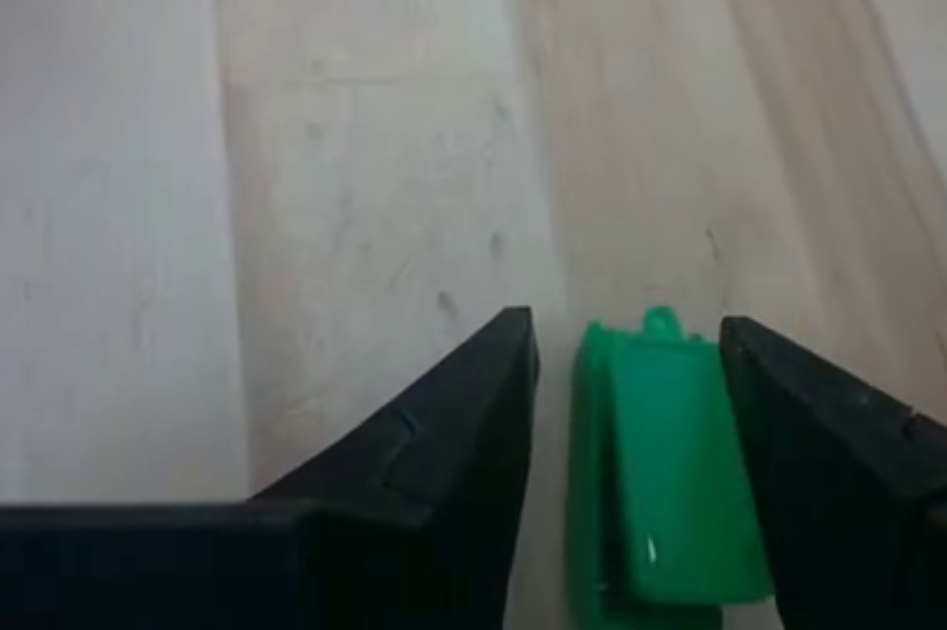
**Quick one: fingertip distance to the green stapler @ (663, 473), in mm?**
Approximately 22 mm.

